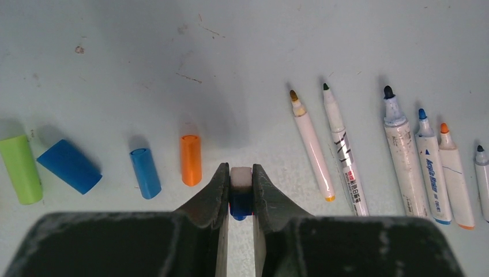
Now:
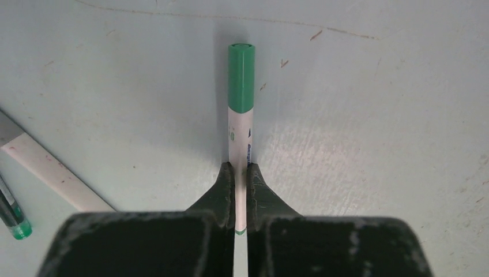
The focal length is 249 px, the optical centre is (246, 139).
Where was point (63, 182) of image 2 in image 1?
out of view
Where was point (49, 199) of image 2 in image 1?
out of view
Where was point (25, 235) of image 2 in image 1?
out of view
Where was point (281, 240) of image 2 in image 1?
on the gripper
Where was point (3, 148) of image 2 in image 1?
out of view
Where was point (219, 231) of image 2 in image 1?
on the gripper
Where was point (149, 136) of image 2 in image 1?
out of view
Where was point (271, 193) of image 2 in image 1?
on the gripper
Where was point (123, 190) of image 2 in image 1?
out of view
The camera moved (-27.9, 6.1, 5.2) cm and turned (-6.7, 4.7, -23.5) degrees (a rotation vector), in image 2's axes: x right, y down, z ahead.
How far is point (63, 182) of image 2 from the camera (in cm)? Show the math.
Match in image 1: out of view, so can't triangulate
Depth ≈ 14.2 cm
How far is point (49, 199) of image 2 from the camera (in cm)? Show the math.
Match in image 1: out of view, so can't triangulate
Depth ≈ 15.9 cm
